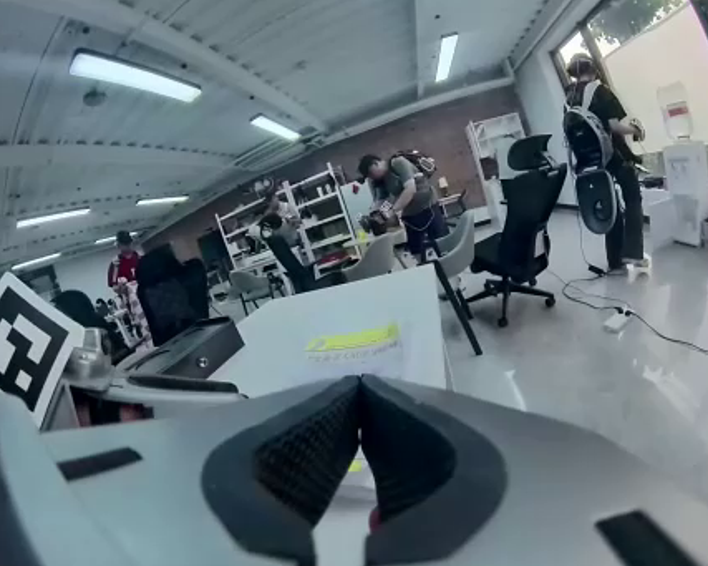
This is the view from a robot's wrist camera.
Q: Seen from the camera, which is farther off, pixel 551,299 or the book at 354,341?
A: pixel 551,299
Q: Please report how much more distance separates the camera from pixel 188,206 than from pixel 251,93. (Unit: m) Round it.
A: ~2.0 m
Q: Which one is more distant from the lens: pixel 562,269 or pixel 209,327?
A: pixel 562,269
Q: is pixel 156,304 nearer to camera compared to pixel 271,324
Yes or no?
A: no
Q: How far is the book at 354,341 away from pixel 271,324, in m? Round it.
A: ~0.3 m
